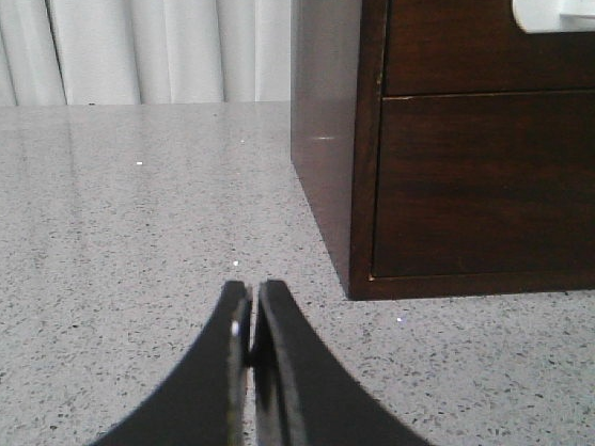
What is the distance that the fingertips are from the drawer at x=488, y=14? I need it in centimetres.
20.0

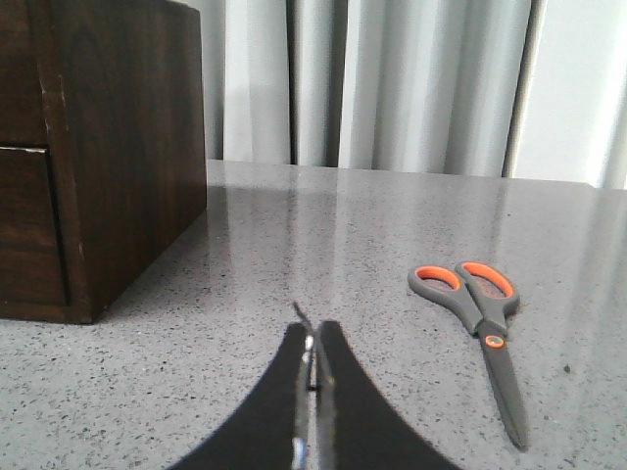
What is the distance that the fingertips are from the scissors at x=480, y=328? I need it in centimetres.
22.7

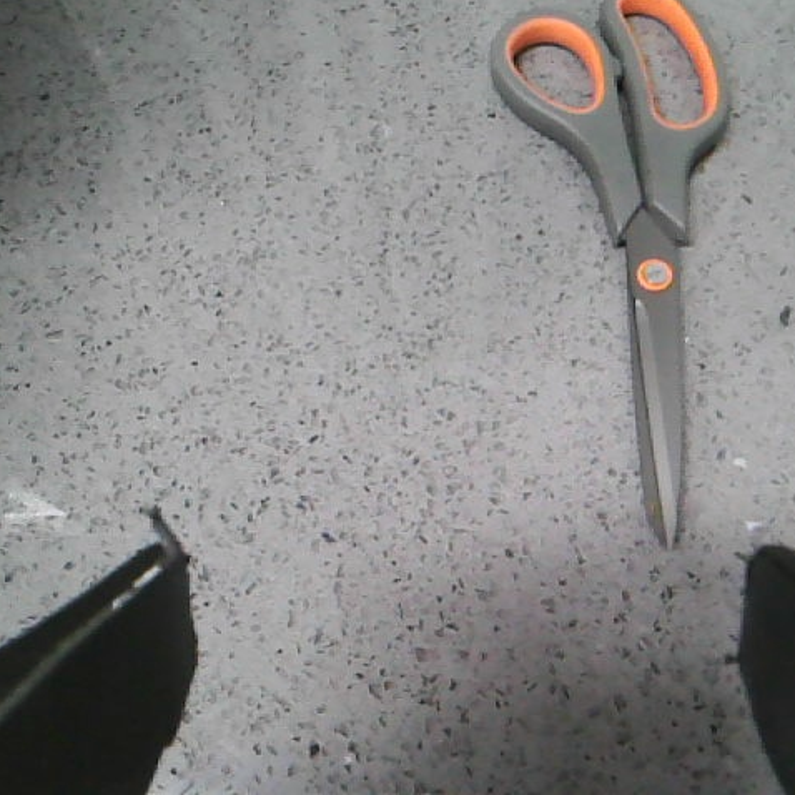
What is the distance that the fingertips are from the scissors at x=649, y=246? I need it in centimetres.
16.0

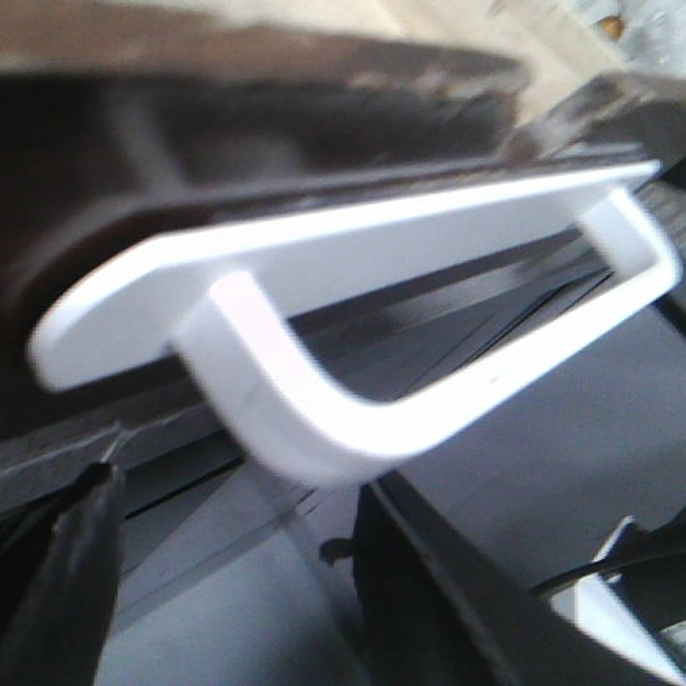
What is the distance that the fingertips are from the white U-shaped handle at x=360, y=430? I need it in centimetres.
3.6

